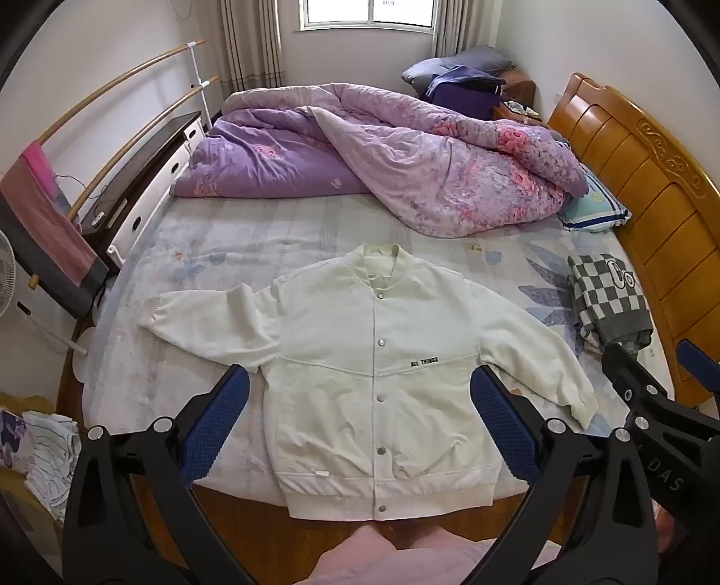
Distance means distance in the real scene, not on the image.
Work out how far the spot at (325, 257) is from the spot at (346, 76).
2727 mm
Where along the depth axis is the spot at (320, 514), counting from the camera?
399 mm
Quick check: how far is the spot at (320, 514) from the spot at (251, 171)?
1024 mm
farther from camera: the spot at (251, 171) or the spot at (346, 76)?
the spot at (346, 76)
